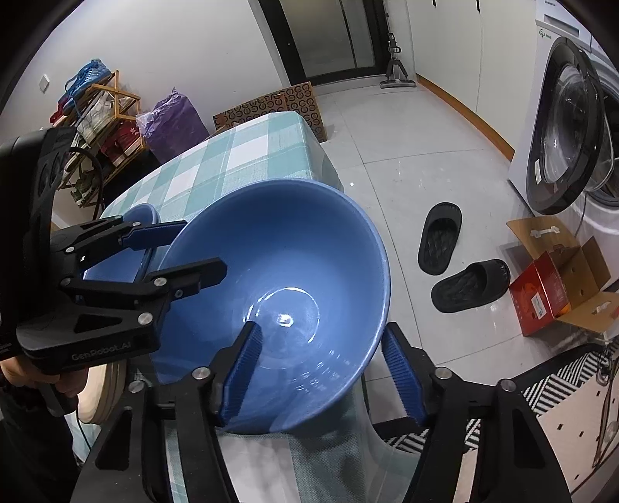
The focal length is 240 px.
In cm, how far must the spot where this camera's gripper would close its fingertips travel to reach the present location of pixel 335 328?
3.3

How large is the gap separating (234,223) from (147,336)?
0.409 feet

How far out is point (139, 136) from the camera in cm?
70.8

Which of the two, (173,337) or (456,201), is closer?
(173,337)

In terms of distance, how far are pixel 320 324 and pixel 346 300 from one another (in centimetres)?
2.8

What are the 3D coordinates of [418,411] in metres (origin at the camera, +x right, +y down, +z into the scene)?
(0.033, 0.049, 0.065)

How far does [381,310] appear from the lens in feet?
0.358

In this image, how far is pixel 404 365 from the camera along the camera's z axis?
0.279 ft

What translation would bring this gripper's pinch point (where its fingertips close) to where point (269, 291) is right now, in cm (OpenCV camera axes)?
(-4.4, -1.7, 6.6)

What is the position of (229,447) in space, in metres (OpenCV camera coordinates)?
(-0.083, 0.165, 0.159)

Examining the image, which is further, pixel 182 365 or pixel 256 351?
pixel 182 365

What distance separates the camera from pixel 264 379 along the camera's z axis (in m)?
0.154

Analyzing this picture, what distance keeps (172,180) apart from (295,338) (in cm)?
44.5

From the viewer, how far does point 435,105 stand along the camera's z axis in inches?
43.04

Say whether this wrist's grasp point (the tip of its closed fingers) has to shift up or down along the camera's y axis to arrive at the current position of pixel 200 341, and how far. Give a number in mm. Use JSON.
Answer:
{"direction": "down", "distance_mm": 22}

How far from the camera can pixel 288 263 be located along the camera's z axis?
19.5 centimetres

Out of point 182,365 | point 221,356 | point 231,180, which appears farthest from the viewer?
point 231,180

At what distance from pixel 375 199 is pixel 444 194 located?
268mm

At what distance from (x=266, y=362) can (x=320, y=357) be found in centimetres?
4.4

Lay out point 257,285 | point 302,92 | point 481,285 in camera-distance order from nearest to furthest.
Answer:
1. point 257,285
2. point 481,285
3. point 302,92

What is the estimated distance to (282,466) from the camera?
14.4 centimetres

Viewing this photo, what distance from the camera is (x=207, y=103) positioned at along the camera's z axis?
837 mm

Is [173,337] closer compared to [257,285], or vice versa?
[173,337]

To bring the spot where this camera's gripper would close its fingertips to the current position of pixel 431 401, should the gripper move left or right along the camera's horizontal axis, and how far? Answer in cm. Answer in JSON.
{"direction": "right", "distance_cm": 3.6}

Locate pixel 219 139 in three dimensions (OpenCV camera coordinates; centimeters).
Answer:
(-22.2, -28.1, 43.4)

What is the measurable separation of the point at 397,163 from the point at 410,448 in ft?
3.325

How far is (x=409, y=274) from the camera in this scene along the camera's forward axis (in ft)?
2.185
